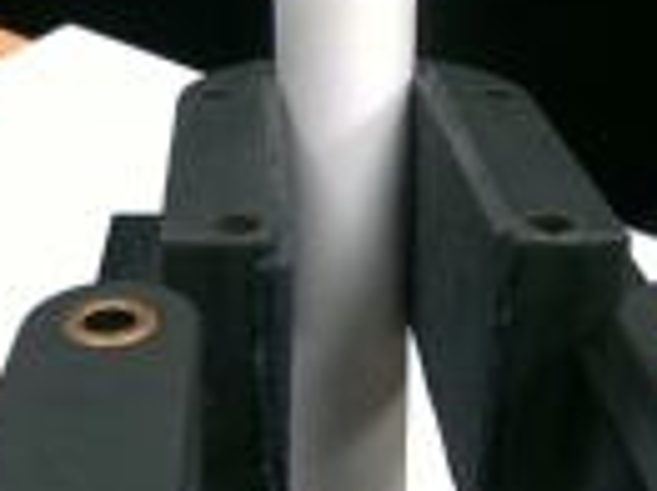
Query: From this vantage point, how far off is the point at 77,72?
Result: 553 millimetres
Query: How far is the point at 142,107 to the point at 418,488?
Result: 255 millimetres
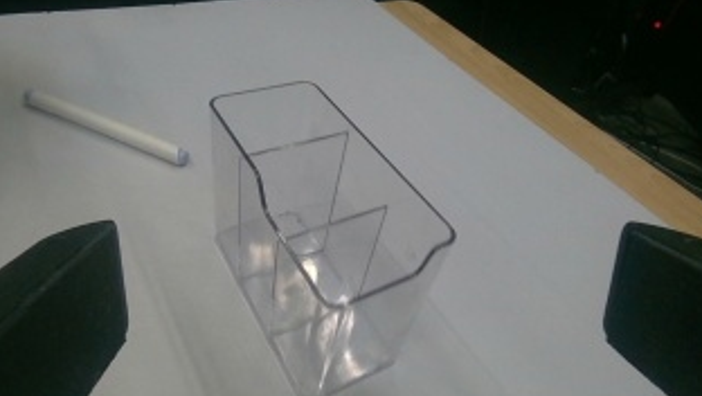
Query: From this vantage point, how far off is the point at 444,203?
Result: 378 millimetres
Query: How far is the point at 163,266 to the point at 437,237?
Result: 168 millimetres
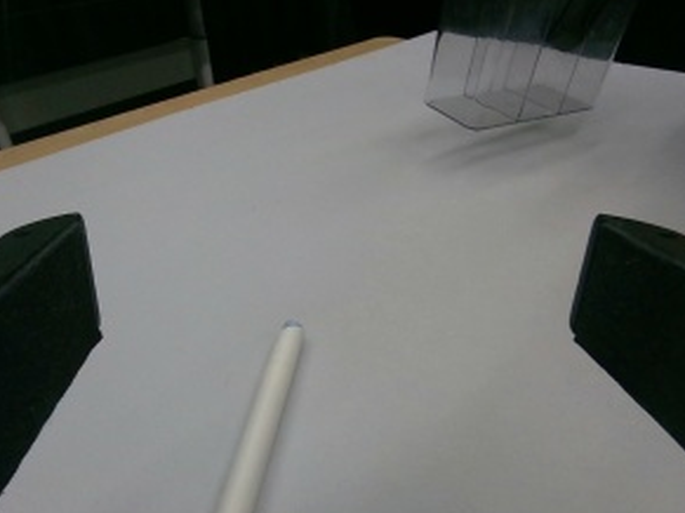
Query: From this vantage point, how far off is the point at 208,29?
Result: 2564 millimetres
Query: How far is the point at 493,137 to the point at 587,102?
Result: 74 millimetres
